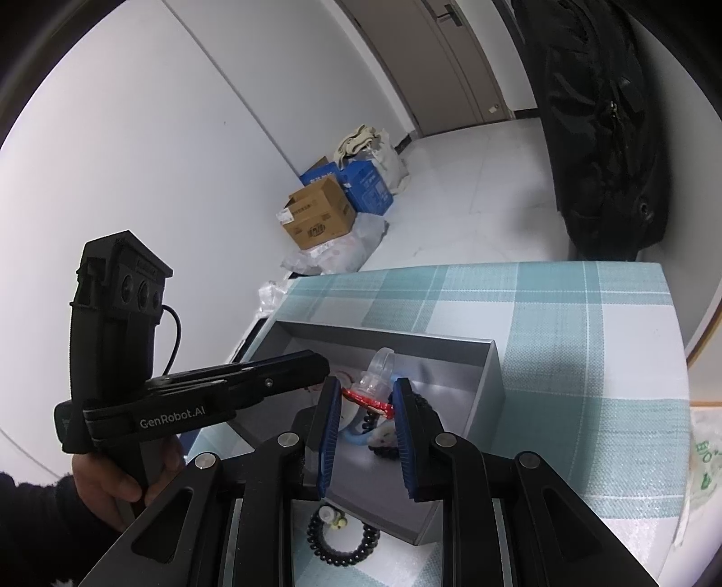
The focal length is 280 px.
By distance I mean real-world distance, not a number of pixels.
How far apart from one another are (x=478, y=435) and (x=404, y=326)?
14.0 cm

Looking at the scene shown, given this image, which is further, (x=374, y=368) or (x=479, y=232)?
(x=479, y=232)

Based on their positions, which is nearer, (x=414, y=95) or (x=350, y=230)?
(x=350, y=230)

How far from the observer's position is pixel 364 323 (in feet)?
0.89

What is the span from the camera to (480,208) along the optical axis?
1.03 metres

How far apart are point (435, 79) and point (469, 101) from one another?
0.32 meters

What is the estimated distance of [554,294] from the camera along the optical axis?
18.2 centimetres

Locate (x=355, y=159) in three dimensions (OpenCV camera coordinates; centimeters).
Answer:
(-6.2, -78.7, 127.4)

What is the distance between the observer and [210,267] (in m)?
0.96

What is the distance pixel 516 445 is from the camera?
0.13 metres

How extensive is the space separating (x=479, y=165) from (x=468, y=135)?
2.204 ft

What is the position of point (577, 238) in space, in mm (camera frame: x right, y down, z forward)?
(313, -111, 318)

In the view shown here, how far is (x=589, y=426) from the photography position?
11.3 cm

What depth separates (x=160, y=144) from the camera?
2.276ft

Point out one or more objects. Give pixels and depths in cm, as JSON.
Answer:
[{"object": "grey open box", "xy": [491, 389], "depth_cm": 12.0}]

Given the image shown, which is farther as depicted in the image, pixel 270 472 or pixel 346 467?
pixel 346 467

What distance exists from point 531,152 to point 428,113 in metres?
1.18

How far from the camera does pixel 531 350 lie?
6.59 inches
